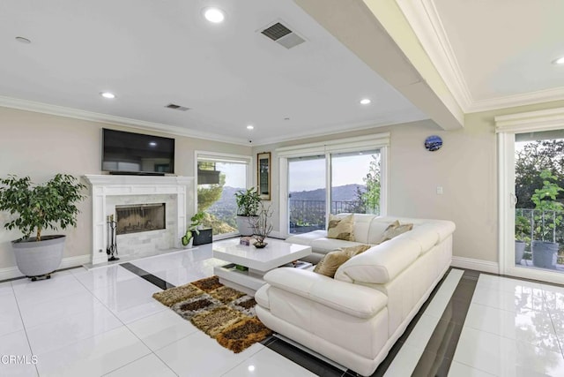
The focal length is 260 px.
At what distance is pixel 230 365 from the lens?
73.9 inches

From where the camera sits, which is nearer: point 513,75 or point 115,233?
point 513,75

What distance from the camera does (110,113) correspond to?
4.38 metres

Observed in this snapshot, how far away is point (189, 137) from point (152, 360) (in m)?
4.62

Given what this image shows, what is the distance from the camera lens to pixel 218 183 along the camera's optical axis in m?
6.49

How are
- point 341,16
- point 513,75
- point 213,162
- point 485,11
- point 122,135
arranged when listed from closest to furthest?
point 341,16 → point 485,11 → point 513,75 → point 122,135 → point 213,162

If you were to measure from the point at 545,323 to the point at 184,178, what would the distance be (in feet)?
18.6

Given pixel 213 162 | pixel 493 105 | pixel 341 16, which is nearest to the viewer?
pixel 341 16

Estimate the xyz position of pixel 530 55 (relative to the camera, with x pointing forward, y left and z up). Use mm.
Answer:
(2496, -2399, 1287)

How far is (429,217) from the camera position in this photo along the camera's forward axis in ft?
14.2

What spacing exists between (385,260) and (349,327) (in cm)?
50

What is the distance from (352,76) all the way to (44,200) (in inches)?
169

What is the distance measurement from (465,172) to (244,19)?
3.89 m

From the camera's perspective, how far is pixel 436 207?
14.0 feet

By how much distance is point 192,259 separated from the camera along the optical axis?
464cm

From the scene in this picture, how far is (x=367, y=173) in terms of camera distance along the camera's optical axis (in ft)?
17.0

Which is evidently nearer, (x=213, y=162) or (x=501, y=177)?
(x=501, y=177)

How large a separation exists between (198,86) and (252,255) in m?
2.19

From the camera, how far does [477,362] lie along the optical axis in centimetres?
190

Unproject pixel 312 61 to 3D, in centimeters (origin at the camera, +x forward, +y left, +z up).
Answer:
(255, -30, 126)

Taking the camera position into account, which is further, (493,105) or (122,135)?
(122,135)

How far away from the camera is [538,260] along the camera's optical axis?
3617 mm

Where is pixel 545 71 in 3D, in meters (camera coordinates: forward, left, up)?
(2.84, -2.91, 1.28)
